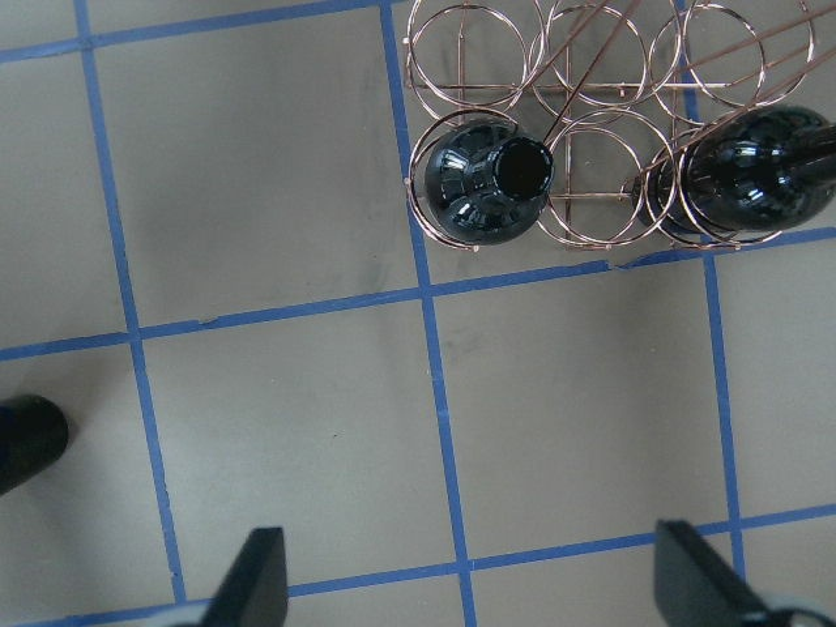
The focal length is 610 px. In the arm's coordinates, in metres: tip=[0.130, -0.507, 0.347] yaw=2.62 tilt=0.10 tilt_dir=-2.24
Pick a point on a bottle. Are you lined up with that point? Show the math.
Bottle: at (33, 425)
Where the gripper would land: (430, 376)
Offset right in the picture: about -0.313 m
Offset up in the picture: about -0.027 m
Picture right, in the arm's axes = (cos(yaw), sin(yaw)) = (cos(2.62), sin(2.62)) = (-0.867, 0.498)
Picture up, in the arm's axes = (-sin(yaw), cos(yaw)) = (-0.498, -0.867)
Move = offset right * picture right + offset up * picture up = -0.313 * (-0.867, 0.498) + (-0.027) * (-0.498, -0.867) = (0.285, -0.132) m
New position = tip + move = (0.130, -0.507) + (0.285, -0.132) = (0.415, -0.639) m
Distance to move = sqrt(0.285^2 + (-0.132)^2) = 0.314 m
Lined up (within 0.02 m)? 0.314 >= 0.02, so no
